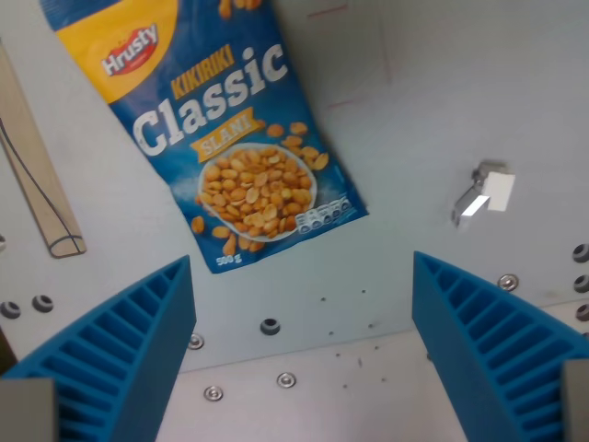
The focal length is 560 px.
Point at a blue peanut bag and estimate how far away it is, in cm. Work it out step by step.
Position in the image: (195, 75)
Edge pixels: (134, 139), (292, 66)
Apparent size = √((292 - 134)² + (139 - 66)²) = 174 px
Real size ≈ 12.3 cm
Depth = focal length · real size / apparent size = 560 · 12.3 / 174 = 39.6 cm
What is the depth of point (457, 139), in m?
0.430
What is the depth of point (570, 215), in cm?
45.9
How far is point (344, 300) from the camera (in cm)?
48.7
